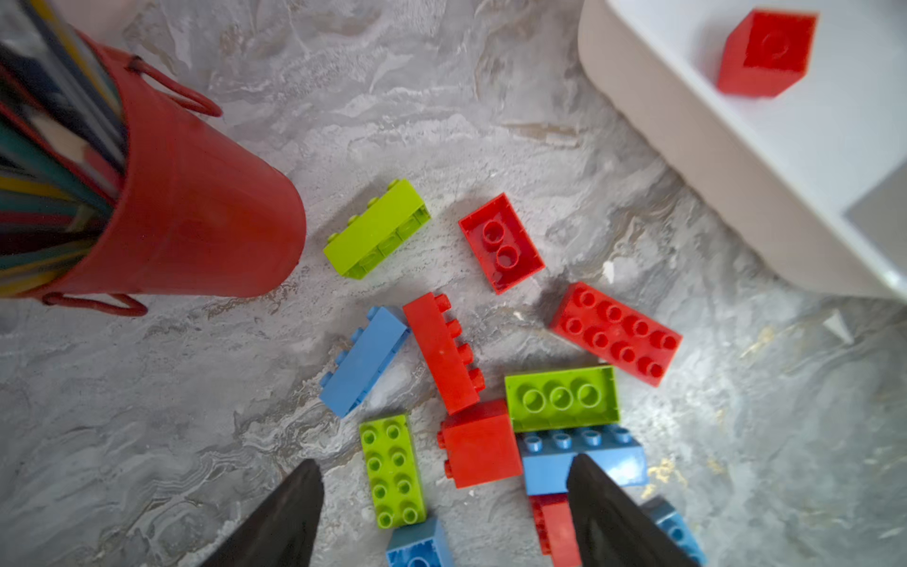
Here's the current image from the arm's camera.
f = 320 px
left or right: gripper position relative to the blue brick @ (549, 450) in the image?
A. left B. right
A
In image coordinates, must the lime green lego @ (395, 215) move up or down to reach the lime brick @ (392, 469)?
A. up B. down
B
To line up with the lime brick @ (392, 469), should the gripper slide right or left?
A. left B. right
A
Compared with the blue brick @ (549, 450), is the lime green lego @ (395, 215) on the right or the left in the picture?
A. right B. left
B
